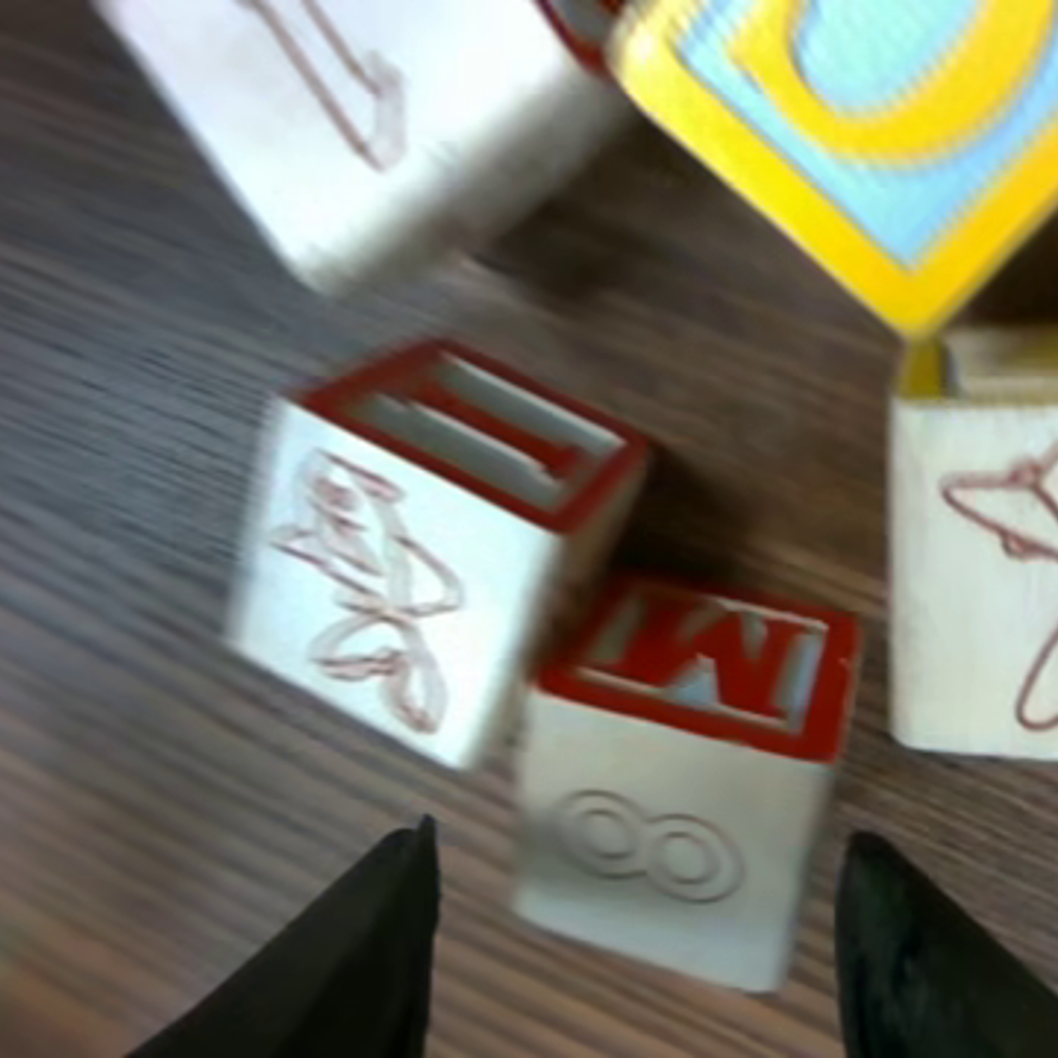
Before grasping, the arm should get the red-and-white cube located at (689, 700) into the image centre. Should the camera yaw left or right?
right
For a narrow frame that holds only half the photo, right or left, which half should go in so the red-and-white cube located at (689, 700) is excluded?
left
